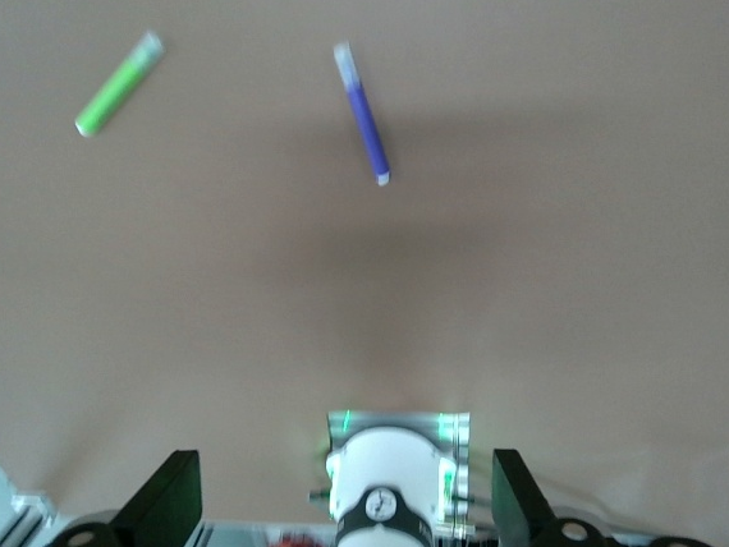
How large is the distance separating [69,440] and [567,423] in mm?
749

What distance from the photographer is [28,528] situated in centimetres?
88.4

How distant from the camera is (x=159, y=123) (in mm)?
512

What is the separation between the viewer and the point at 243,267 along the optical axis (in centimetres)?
58.7

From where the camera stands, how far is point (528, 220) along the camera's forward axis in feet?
1.690

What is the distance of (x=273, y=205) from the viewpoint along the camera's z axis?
0.543 m

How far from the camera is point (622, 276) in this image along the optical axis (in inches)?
21.01

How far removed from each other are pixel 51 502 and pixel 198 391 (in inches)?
17.13

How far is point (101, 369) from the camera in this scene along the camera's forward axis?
70.0 cm

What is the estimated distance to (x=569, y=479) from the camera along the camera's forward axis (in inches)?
27.66

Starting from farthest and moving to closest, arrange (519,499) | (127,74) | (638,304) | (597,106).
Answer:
(638,304)
(127,74)
(597,106)
(519,499)

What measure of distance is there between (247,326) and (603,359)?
0.441 metres

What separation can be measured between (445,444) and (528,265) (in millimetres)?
300

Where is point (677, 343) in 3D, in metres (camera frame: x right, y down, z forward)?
(0.367, 0.082, 0.567)

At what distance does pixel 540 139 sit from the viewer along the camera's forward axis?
474mm

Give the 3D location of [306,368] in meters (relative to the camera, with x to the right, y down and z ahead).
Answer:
(-0.076, 0.125, 0.653)

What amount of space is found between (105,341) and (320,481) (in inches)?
14.69

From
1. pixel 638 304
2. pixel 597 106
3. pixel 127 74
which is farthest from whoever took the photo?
pixel 638 304

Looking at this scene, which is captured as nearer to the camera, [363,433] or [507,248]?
[507,248]

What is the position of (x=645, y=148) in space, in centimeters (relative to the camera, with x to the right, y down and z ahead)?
(27.0, -12.0, 46.6)

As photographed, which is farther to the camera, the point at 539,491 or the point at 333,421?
the point at 333,421

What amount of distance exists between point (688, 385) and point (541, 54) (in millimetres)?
442

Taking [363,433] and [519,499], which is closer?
[519,499]
